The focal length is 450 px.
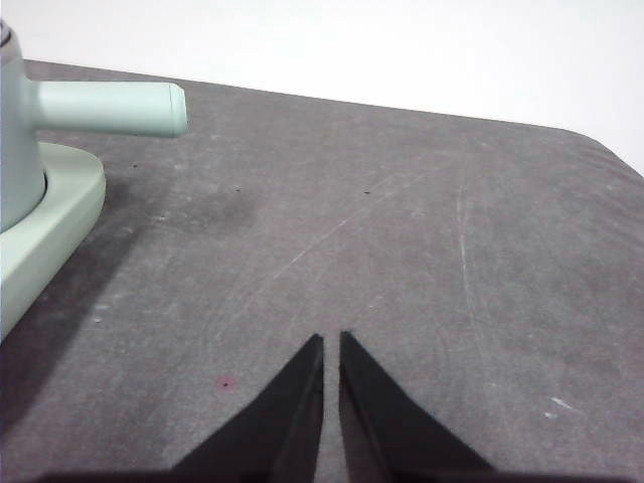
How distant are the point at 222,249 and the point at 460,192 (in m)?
0.267

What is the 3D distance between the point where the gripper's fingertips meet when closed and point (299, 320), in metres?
0.175

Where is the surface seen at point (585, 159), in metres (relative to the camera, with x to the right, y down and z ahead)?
(0.350, -0.111, 0.626)

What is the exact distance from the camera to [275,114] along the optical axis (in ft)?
2.004

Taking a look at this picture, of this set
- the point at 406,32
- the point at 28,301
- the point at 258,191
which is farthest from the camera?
the point at 406,32

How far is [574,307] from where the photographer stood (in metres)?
0.345

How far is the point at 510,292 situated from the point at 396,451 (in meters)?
0.309

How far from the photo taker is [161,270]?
318 millimetres

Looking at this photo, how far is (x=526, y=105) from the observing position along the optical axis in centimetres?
70.3

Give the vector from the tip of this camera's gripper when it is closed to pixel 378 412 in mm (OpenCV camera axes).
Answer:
(8, 1, -42)

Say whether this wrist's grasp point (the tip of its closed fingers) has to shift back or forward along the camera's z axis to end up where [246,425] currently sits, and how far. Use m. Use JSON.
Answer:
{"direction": "back", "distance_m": 0.045}

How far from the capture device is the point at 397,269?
14.05 inches

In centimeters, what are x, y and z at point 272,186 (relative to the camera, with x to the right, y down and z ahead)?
(-5.6, -5.2, 44.1)

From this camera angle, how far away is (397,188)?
47.3 cm

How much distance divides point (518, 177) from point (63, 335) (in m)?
0.487

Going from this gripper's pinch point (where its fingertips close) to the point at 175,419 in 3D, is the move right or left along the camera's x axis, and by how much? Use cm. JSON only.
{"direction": "left", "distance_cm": 7.8}

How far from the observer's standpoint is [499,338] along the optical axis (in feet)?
1.006

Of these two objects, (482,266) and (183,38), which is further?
(183,38)

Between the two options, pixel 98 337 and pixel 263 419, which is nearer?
pixel 263 419

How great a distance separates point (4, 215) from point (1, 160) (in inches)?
1.17

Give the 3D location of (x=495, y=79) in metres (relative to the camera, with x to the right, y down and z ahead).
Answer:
(0.248, -0.240, 0.684)

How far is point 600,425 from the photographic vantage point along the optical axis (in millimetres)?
259

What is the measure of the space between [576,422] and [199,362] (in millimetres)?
216

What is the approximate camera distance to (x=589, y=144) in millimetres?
687

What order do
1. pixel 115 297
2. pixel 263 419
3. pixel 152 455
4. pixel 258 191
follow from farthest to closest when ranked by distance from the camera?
pixel 258 191 → pixel 115 297 → pixel 152 455 → pixel 263 419

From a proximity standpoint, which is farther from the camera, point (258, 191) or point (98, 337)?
point (258, 191)

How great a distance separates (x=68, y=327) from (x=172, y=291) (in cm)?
6.2
